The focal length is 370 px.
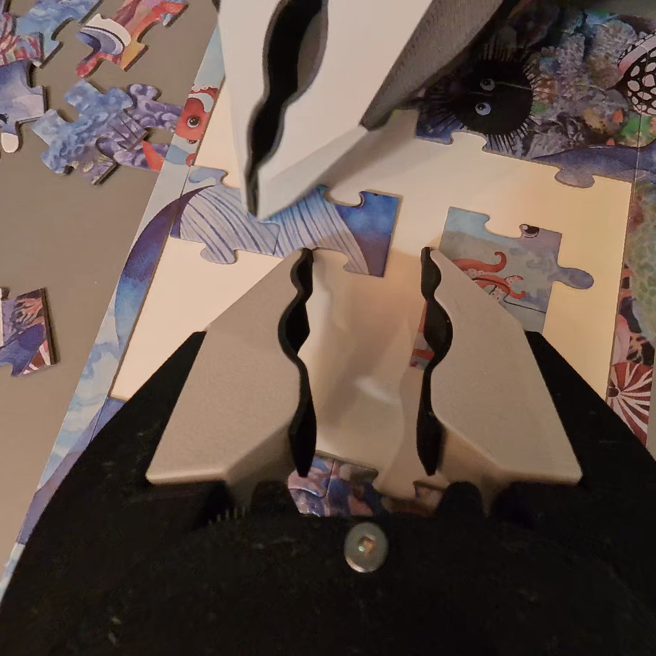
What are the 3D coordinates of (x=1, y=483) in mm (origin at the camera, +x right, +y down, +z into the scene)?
(-123, 58, 167)

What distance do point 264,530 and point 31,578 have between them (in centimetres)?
3.2

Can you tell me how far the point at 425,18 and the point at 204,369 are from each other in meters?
0.101

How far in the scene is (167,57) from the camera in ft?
0.589

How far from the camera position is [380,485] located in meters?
0.141

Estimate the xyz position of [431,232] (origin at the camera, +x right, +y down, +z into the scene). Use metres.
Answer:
(0.045, -0.041, 0.148)

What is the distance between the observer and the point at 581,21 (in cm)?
14.5

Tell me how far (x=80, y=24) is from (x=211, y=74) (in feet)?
0.260

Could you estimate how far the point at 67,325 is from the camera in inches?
6.75

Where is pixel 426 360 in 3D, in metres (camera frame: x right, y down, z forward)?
(0.041, 0.012, 0.143)

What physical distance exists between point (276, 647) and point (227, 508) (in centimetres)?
2.5

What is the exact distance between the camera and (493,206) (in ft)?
0.473

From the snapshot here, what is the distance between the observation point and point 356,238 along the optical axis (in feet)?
0.502

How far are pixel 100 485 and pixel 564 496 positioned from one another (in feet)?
0.250

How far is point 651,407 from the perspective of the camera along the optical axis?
127 mm

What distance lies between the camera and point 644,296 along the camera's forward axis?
0.130 meters

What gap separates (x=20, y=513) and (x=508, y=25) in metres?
0.290

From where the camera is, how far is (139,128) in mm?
175
